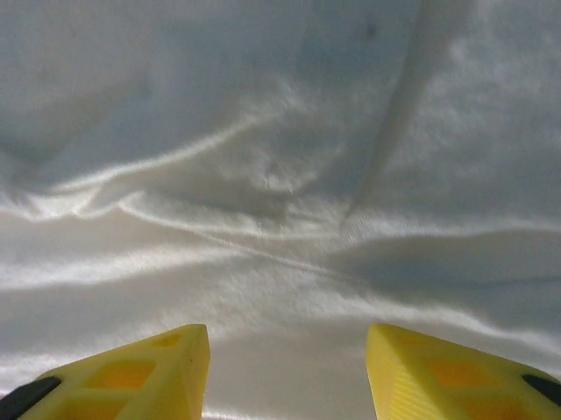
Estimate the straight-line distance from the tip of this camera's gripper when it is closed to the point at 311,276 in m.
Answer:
0.028

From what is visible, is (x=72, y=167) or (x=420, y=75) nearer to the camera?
(x=420, y=75)

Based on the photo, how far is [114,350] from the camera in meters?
0.075

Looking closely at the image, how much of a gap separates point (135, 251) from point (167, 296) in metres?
0.022

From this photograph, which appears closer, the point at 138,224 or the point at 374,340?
the point at 374,340

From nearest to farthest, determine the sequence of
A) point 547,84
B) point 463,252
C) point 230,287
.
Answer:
1. point 547,84
2. point 463,252
3. point 230,287

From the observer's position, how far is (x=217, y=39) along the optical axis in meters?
0.089

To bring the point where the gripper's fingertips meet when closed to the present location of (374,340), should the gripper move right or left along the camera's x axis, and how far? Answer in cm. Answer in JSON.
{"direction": "right", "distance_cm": 2.2}

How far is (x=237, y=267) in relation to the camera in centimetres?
12.0

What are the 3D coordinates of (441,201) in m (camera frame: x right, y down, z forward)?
(0.045, -0.003, 0.096)

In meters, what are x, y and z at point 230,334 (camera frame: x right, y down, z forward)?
(-0.020, 0.048, 0.135)

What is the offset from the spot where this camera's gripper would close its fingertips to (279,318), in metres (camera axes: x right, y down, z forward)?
(-0.002, 0.004, 0.034)

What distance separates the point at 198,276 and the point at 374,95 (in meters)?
0.085

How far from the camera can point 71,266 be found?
0.442ft

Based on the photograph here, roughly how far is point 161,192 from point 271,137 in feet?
0.136

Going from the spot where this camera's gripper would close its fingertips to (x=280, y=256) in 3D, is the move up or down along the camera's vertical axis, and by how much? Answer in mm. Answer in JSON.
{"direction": "up", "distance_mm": 20}

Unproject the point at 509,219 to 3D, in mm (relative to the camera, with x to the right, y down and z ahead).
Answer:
(64, 2, 95)

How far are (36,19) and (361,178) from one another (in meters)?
0.101

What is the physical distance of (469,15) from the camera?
0.077 meters

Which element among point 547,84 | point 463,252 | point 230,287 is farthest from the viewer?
point 230,287

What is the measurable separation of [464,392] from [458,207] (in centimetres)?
5.3

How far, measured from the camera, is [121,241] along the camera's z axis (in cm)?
12.4

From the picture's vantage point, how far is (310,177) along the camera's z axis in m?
0.100

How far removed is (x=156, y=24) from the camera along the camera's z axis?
0.090 metres

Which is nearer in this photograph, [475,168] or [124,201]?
[475,168]

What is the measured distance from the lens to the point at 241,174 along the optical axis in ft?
0.341

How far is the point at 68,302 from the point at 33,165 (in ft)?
0.201
